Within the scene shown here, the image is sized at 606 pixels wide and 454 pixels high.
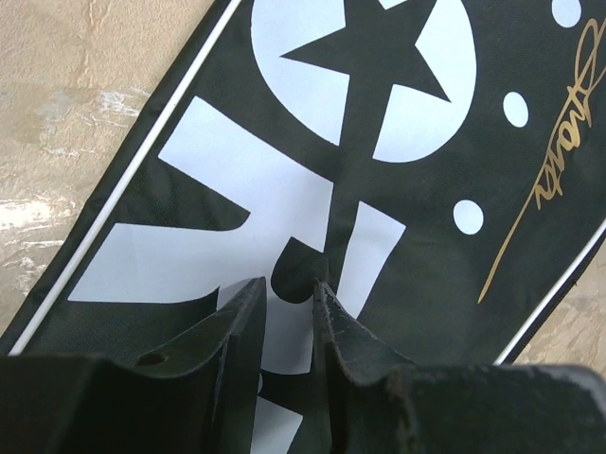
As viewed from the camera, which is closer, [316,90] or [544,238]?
[316,90]

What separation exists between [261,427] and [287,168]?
0.11 meters

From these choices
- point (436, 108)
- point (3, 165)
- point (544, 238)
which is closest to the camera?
point (3, 165)

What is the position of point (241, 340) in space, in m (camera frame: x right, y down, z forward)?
(-0.017, 0.029, 0.095)

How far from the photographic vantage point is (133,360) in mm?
137

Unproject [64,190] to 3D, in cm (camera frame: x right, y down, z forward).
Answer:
(-9.3, -1.5, 13.9)

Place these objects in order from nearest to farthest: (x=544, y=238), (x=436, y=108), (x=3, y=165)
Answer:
(x=3, y=165), (x=436, y=108), (x=544, y=238)

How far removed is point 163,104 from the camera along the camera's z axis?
145 mm

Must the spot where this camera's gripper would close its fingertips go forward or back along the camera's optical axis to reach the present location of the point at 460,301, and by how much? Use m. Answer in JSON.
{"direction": "forward", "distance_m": 0.024}

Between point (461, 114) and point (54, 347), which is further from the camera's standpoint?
point (461, 114)

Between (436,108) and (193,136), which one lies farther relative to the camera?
(436,108)

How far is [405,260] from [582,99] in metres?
0.14

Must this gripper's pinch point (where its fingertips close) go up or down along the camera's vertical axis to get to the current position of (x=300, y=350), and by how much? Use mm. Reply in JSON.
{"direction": "down", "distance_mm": 26}

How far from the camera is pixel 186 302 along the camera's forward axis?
14.1 centimetres

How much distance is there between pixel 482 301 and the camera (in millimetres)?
177

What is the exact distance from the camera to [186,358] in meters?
0.07

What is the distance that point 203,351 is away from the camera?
0.08 meters

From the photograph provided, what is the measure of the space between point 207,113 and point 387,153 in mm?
77

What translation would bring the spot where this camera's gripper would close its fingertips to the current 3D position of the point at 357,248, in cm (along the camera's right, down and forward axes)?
(2.9, -1.7, 1.1)

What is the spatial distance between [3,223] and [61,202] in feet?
0.07

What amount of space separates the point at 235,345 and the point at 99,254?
8.0 centimetres

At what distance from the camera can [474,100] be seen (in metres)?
0.17

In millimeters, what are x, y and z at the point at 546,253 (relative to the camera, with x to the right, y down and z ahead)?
(123, 12, 189)

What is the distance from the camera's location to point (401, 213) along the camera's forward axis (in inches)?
6.41

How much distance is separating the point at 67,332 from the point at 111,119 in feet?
0.27

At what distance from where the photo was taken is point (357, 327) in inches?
3.83

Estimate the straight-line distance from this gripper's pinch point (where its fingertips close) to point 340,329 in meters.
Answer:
0.06
